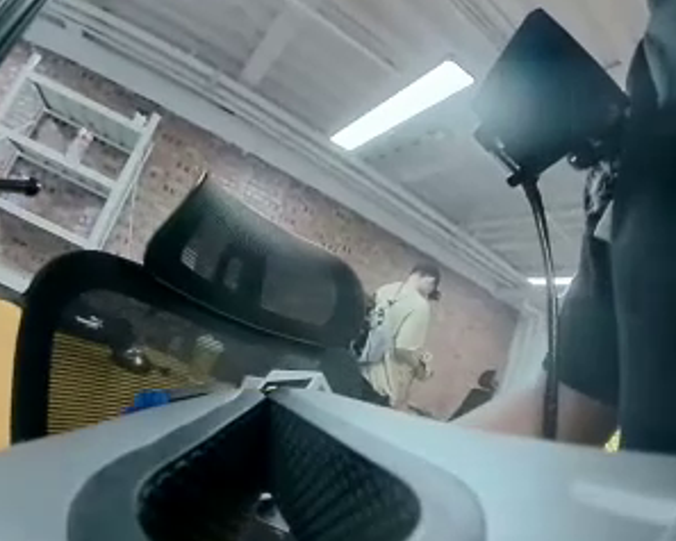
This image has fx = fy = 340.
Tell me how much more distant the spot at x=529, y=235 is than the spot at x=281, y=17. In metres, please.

2.04 metres

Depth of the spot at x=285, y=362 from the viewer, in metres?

0.50 metres

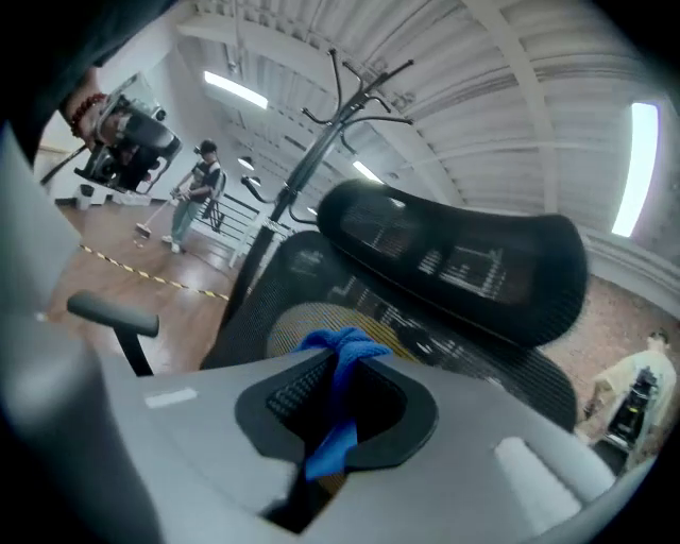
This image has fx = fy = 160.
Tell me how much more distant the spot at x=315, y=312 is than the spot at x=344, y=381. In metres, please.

0.16 metres

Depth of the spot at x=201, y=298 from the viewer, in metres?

1.26 metres

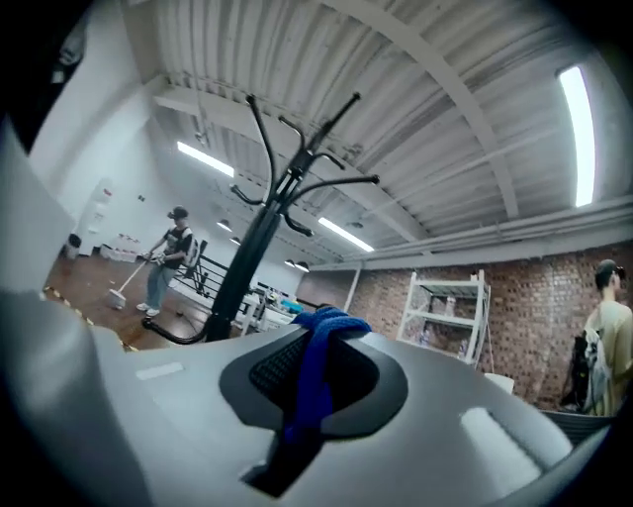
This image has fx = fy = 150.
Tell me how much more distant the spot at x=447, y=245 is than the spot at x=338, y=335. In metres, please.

1.92 metres

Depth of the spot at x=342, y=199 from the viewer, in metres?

2.76 metres

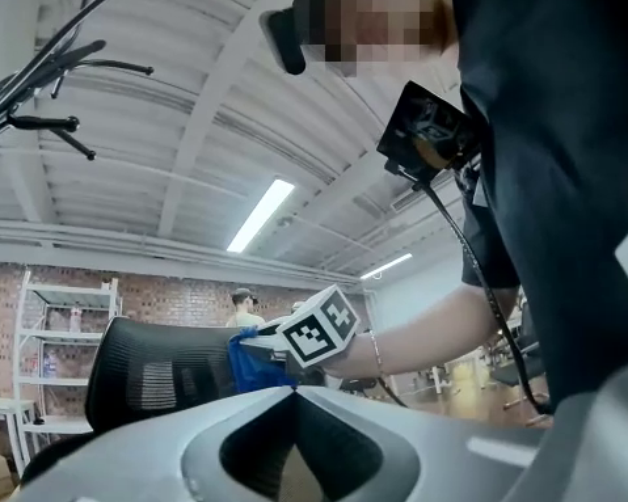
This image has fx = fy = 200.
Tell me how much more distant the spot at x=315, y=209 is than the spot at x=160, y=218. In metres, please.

0.85 metres

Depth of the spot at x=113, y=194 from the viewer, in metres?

1.64 metres

